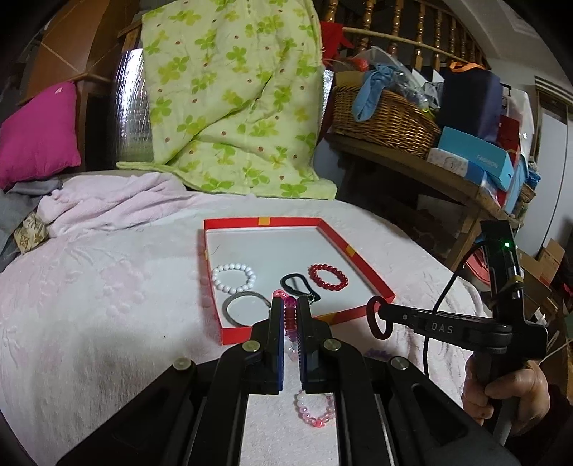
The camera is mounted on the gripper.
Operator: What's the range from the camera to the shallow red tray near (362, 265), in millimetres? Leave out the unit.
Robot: 389
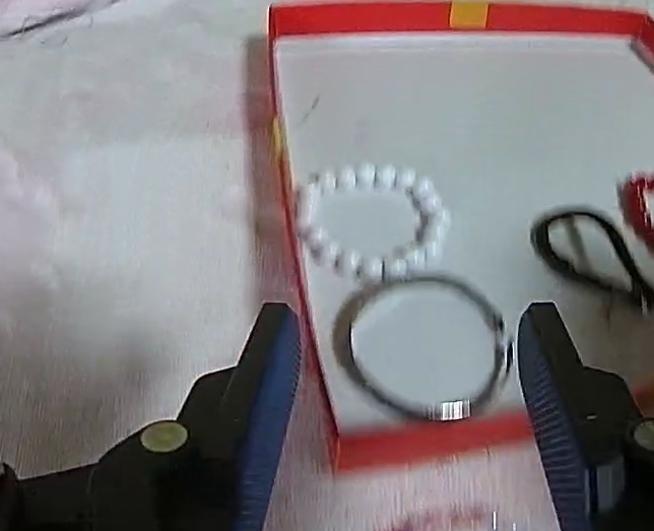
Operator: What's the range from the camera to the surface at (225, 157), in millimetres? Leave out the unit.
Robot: 301
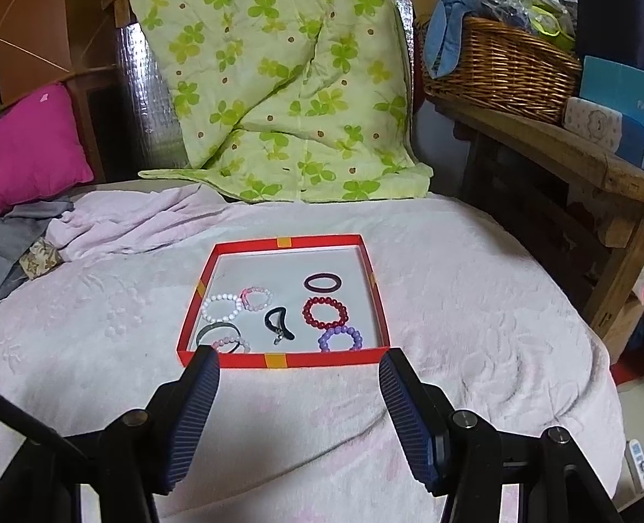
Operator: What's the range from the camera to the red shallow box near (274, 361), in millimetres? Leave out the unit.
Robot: 395
